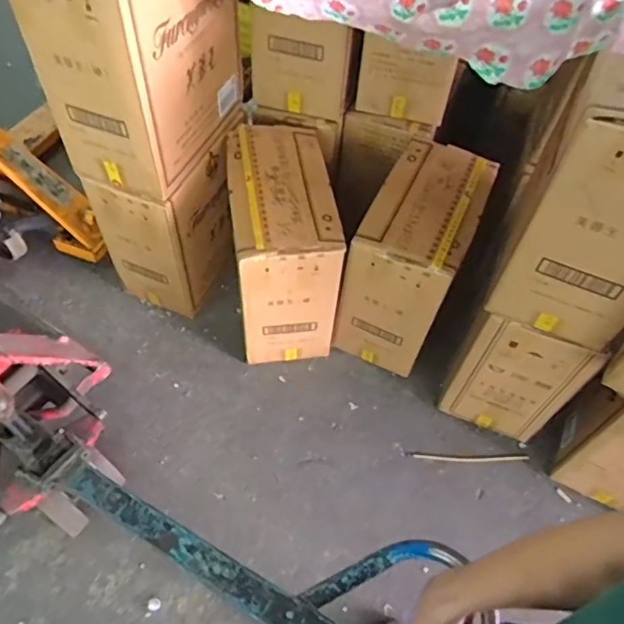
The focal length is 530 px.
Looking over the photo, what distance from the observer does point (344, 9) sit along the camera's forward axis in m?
1.162

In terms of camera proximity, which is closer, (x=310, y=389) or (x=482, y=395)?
(x=482, y=395)

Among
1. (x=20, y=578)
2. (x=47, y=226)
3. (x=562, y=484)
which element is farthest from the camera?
(x=47, y=226)

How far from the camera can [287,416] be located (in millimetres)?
1588

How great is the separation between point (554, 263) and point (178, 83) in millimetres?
900

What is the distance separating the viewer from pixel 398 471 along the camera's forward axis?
1503 millimetres

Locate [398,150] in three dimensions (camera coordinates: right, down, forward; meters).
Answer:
(0.268, -0.500, 1.635)

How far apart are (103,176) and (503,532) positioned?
1410 millimetres

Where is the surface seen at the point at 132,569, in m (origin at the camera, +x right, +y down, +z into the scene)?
(-0.452, 0.647, 1.330)

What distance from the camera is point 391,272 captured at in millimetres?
1311

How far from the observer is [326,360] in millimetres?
1695

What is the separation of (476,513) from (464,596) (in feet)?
3.267

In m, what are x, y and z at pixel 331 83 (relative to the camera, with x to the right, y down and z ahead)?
(0.056, -0.646, 1.495)

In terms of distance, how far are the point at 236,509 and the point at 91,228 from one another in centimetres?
104.9

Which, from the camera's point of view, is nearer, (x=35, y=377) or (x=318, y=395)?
(x=35, y=377)

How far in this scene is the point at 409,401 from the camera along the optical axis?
160.8 cm

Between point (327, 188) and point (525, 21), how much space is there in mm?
573

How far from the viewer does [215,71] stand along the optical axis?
1.353m

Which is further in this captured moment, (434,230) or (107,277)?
(107,277)

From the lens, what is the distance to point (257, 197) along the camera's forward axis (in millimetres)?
1334

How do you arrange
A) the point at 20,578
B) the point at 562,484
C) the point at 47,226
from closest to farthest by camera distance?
1. the point at 20,578
2. the point at 562,484
3. the point at 47,226

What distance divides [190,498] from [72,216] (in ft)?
3.299

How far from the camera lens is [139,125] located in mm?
1147
